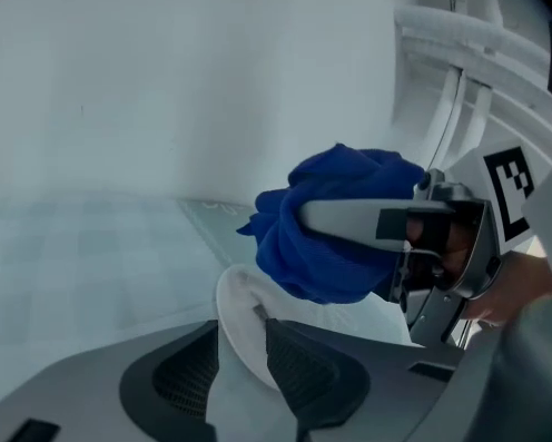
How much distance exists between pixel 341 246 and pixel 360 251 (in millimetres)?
13

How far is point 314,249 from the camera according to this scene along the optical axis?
119 mm

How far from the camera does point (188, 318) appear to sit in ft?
0.464

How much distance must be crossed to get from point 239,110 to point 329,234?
0.389 metres

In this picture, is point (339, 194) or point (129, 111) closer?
point (339, 194)

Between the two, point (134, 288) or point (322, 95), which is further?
point (322, 95)

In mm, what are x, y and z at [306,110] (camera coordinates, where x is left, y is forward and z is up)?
(-106, 498, 350)

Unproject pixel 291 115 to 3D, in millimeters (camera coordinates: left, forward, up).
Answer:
(-53, 471, 315)

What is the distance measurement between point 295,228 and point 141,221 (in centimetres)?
26.5

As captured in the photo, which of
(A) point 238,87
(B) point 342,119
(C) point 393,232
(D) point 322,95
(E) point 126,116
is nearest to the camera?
(C) point 393,232

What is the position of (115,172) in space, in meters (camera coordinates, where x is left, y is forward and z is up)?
(0.318, 0.243, 0.110)

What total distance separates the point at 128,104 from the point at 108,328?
14.16 inches

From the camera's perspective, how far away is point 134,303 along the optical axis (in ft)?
0.392

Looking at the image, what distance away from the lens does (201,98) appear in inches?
11.58

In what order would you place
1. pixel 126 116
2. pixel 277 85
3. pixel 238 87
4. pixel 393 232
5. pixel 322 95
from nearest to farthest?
pixel 393 232 < pixel 126 116 < pixel 238 87 < pixel 277 85 < pixel 322 95

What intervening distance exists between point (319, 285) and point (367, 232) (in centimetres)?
5.1

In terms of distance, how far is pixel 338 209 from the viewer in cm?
11.4

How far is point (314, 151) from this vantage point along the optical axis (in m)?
0.630

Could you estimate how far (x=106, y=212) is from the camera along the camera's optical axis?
0.199m

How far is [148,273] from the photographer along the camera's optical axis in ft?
0.525

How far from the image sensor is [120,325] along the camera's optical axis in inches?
3.70

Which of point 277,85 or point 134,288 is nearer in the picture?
point 134,288

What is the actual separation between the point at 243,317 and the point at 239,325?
0.041 ft
